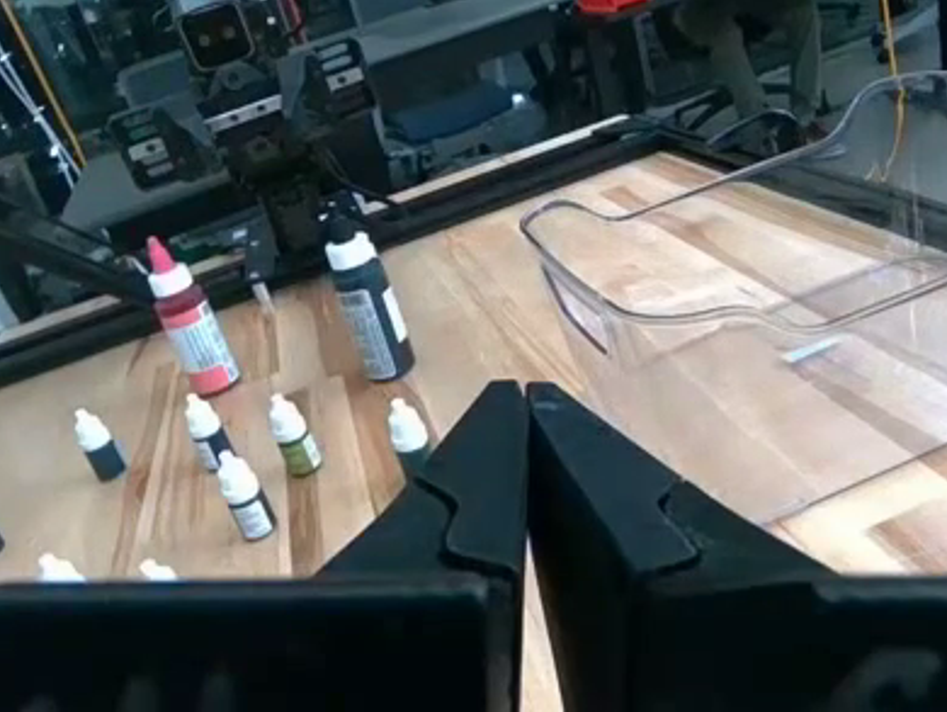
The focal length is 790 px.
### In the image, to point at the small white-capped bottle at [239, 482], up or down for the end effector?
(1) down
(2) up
1

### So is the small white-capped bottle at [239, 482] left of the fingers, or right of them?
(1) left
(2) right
1

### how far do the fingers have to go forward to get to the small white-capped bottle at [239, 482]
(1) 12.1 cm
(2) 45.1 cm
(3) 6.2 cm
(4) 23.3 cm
4

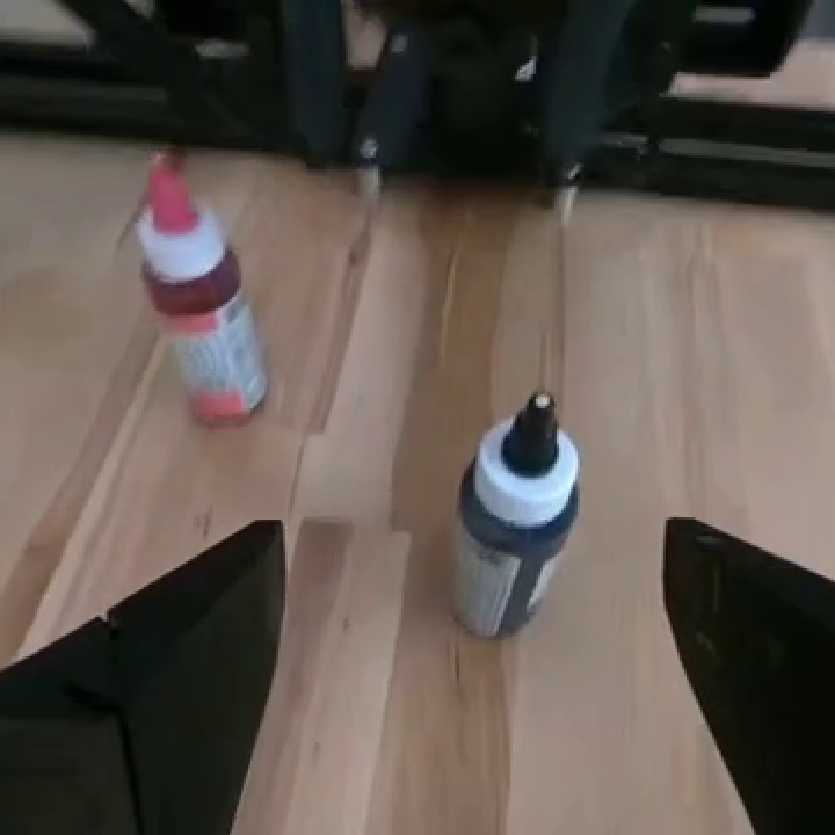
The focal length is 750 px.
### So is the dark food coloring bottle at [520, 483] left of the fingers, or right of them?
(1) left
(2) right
2

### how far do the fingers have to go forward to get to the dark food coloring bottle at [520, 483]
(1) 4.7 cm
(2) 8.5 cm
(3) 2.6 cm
2

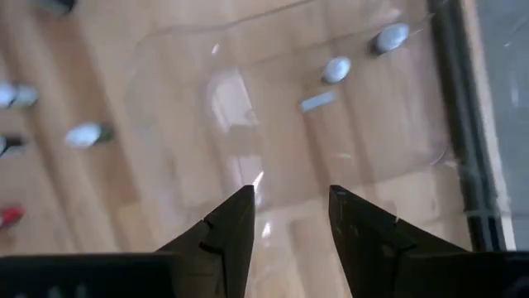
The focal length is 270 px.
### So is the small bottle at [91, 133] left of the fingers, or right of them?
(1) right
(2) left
2

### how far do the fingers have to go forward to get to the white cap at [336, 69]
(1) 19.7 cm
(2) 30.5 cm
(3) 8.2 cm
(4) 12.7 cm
4

